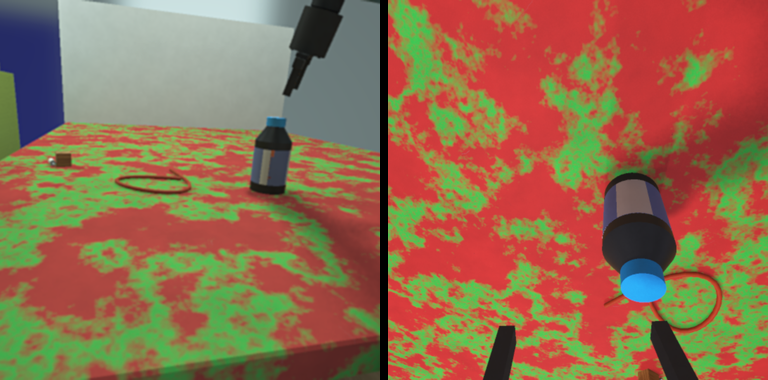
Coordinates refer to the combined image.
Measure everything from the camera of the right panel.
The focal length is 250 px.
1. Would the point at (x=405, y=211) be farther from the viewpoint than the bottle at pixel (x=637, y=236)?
yes
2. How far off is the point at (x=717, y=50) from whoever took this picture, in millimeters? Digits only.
197
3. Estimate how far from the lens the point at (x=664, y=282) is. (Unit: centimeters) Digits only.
16.7
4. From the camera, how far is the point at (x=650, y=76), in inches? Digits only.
8.3
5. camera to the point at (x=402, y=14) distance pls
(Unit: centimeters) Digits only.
20.6
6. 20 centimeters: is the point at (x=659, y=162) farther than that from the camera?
yes
